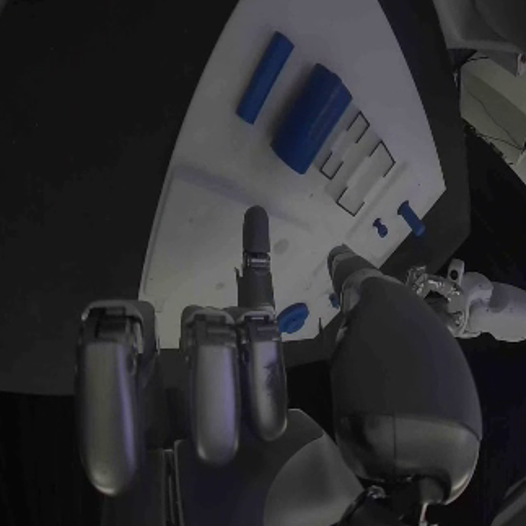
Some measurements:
The overall length of the cylinders works out to 0.059 m.
The camera is separated from the board by 0.170 m.
The Euclidean distance from the cylinders to the board measures 0.065 m.
Relative to the camera, the cylinders sits at a depth of 0.127 m.
